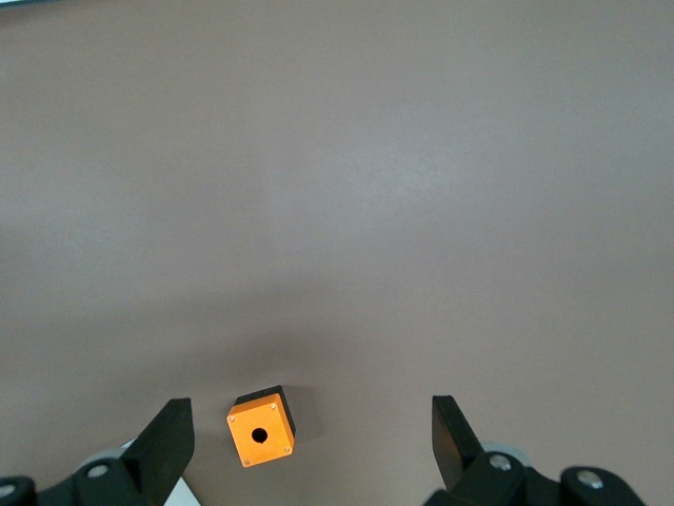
Can you tell if the spot at [614, 162] is more than 1 m away from the camera?
Answer:
No.
Depth reading at the spot at [258, 63]?
Answer:
0.575 m.
I'd like the distance from the camera to the spot at [48, 324].
Answer:
0.602 m.
Compute the depth of the spot at [541, 174] in camera coordinates.
Answer:
0.595 m.
So how far away from us is the spot at [536, 237] in this picture?
Answer:
0.603 m.
Let me know the depth of the spot at [137, 358].
Answer:
0.609 m.
